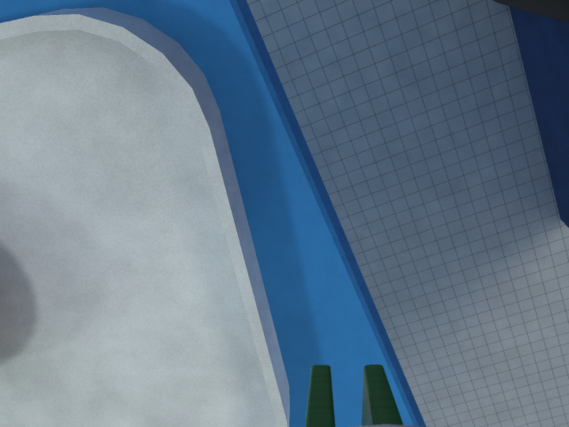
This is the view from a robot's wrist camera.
(1) Determine the lateral and vertical displacement of the end effector required to align it with the spot at pixel (x=75, y=416) in the gripper's frame. (in cm) A rough figure will do.
Solution: 12 cm left, then 12 cm down
(2) What's the along-axis gap between the gripper tips and the spot at pixel (x=187, y=21)? (in cm) A rough figure will do.
Solution: around 11 cm
(3) To aim straight at the spot at pixel (x=187, y=21), how far up or down in the tool frame should the gripper travel? (in cm) A rough figure will do.
Solution: 7 cm up
(4) Is the spot at pixel (x=62, y=230) at a distance of less than 7 cm from the tips of the gripper fingers?
Solution: no
(5) Compute the distance along the gripper's forward axis from the finger tips to the spot at pixel (x=75, y=416). (in cm) A rough figure will do.
Solution: around 11 cm
(6) For the next grasp on the spot at pixel (x=187, y=21), shift left or shift right?
Solution: left
